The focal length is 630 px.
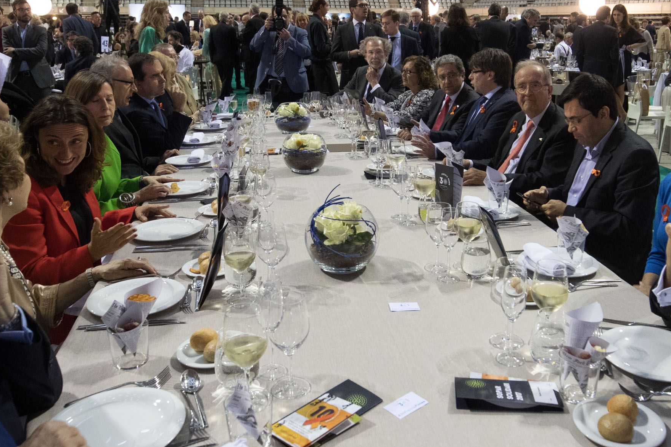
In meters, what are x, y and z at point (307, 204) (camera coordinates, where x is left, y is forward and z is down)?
(0.13, 2.91, -0.09)

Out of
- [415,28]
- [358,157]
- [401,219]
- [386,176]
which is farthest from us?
[415,28]

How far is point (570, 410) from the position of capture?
1.36 m

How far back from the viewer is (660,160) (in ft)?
23.9

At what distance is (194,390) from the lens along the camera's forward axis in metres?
1.38

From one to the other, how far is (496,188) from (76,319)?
170 centimetres

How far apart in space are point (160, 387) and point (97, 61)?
3.00m

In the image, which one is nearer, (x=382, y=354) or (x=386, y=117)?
(x=382, y=354)

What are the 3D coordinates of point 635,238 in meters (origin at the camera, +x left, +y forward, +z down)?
(-1.28, 2.74, 0.06)

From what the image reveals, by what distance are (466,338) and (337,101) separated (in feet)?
12.8

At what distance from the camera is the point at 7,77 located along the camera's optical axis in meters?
6.56

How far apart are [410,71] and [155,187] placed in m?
3.14

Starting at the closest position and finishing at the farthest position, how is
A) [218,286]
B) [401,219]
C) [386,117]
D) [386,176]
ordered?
[218,286] → [401,219] → [386,176] → [386,117]

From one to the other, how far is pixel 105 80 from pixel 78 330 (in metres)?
1.86

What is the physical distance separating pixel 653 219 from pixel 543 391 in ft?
5.51

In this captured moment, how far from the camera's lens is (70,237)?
2314 mm

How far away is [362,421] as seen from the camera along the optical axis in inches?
51.6

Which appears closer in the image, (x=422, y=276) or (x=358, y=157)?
(x=422, y=276)

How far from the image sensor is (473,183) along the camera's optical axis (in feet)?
10.8

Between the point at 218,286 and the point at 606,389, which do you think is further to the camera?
the point at 218,286

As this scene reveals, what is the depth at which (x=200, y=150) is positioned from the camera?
4085 millimetres

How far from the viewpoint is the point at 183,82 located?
568cm

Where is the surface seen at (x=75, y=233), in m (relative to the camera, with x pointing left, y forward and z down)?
(0.98, 2.35, 0.04)
